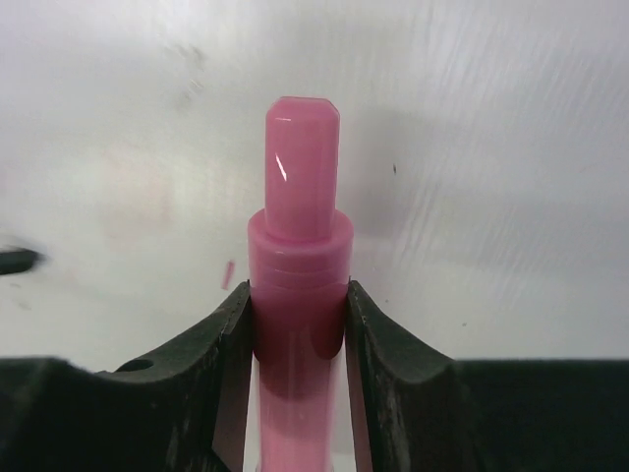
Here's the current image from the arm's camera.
Given the spot at pixel column 564, row 69 and the spot at pixel column 427, row 274, return the one closer to the camera.
Answer: Should be the spot at pixel column 564, row 69.
Please identify which of the spot at pixel column 428, row 24 and the spot at pixel column 312, row 301 is nearest the camera.
Answer: The spot at pixel column 312, row 301.
how far away is the spot at pixel column 53, row 52 from the camera in this shot
Answer: 173 millimetres from the camera.
